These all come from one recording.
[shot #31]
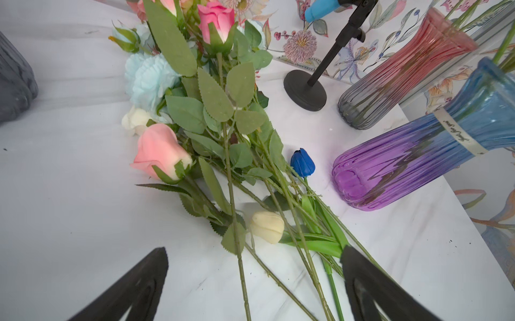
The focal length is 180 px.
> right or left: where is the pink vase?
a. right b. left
a
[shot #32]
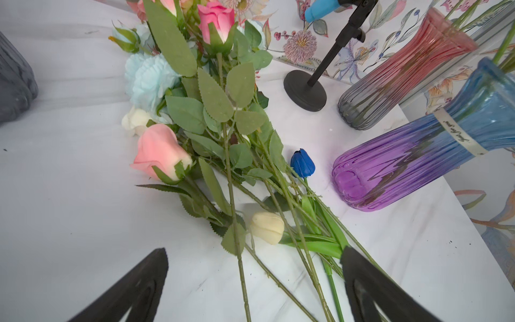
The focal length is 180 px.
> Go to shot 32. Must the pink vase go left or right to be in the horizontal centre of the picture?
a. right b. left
b
